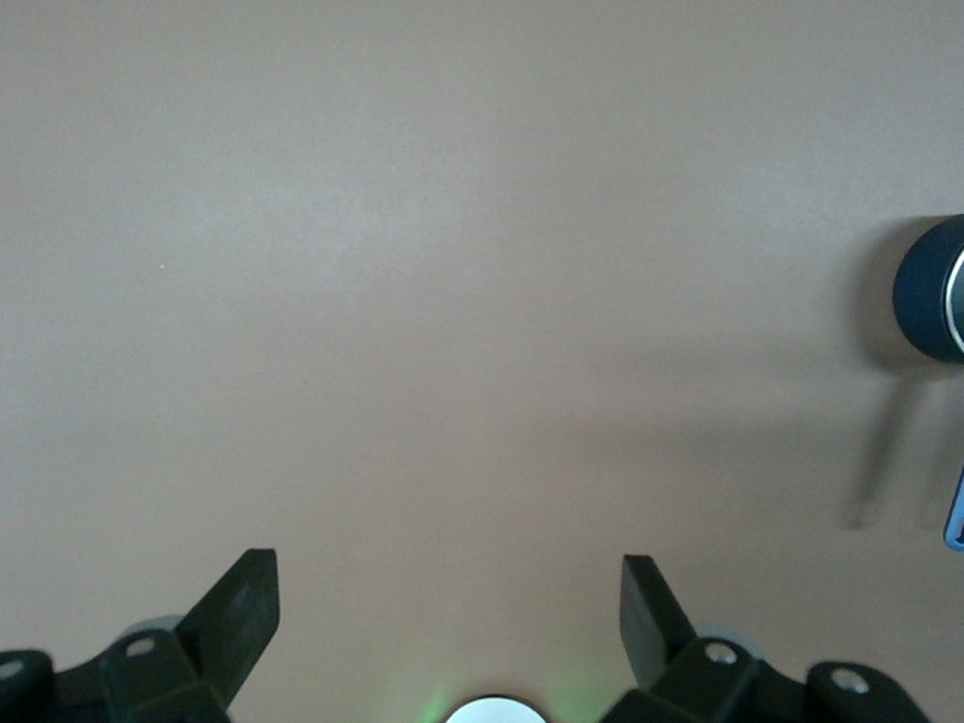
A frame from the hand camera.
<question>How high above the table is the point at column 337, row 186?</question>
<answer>0.000m</answer>
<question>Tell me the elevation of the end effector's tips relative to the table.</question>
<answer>0.498m</answer>
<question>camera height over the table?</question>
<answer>0.649m</answer>
